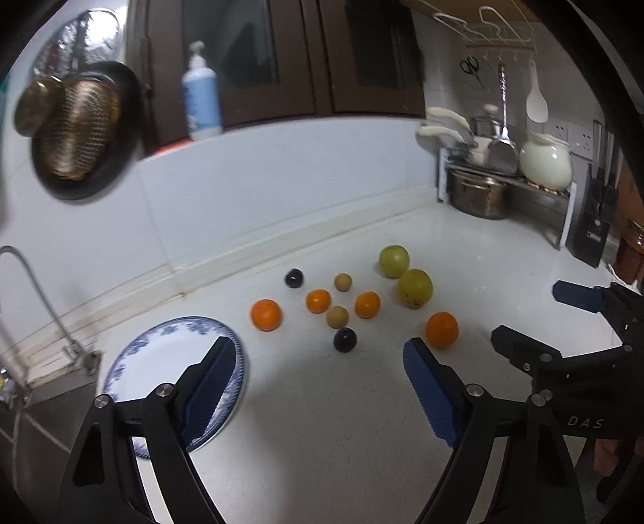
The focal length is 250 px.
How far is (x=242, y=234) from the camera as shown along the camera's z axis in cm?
43.2

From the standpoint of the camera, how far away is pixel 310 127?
1.323 ft

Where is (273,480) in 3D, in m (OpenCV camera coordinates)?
(-0.038, 0.173, 0.151)

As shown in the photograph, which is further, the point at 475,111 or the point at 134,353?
the point at 475,111

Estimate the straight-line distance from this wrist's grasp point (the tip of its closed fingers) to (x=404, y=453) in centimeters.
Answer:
14.1

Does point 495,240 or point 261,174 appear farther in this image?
point 495,240

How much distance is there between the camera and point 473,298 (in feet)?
1.019

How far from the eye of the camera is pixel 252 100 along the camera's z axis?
383 mm

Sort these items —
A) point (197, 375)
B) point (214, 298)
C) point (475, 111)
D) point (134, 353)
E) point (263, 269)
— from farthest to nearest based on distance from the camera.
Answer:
point (475, 111) > point (263, 269) > point (214, 298) > point (134, 353) > point (197, 375)

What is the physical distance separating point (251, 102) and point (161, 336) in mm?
444

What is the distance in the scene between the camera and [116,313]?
33.9 cm

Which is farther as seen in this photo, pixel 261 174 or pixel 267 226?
pixel 267 226

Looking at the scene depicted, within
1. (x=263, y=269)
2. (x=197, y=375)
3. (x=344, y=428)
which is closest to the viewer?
(x=197, y=375)

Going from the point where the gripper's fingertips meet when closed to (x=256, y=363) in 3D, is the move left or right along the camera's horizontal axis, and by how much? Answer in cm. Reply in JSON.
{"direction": "left", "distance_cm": 7.2}

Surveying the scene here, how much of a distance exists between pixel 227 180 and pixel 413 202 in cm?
47.1

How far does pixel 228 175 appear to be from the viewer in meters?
0.372

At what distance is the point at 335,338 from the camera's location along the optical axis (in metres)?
0.268

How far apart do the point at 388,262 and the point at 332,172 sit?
0.763 feet

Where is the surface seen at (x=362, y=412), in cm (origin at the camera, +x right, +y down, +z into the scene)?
(4.1, 12.9, 20.3)

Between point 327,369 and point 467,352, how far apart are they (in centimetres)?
16.2

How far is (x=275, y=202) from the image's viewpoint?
17.32 inches

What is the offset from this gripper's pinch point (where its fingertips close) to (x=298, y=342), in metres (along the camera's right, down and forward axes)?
(-0.024, 0.047, 0.158)

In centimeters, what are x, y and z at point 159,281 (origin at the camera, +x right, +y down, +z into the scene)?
(-28.0, 1.3, 37.1)

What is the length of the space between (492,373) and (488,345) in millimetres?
42

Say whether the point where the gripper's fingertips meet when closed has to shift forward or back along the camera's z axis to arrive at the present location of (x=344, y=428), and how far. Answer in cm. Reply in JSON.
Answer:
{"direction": "forward", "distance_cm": 6.1}

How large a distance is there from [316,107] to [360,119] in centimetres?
10.0

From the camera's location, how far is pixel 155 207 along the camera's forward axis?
32.7cm
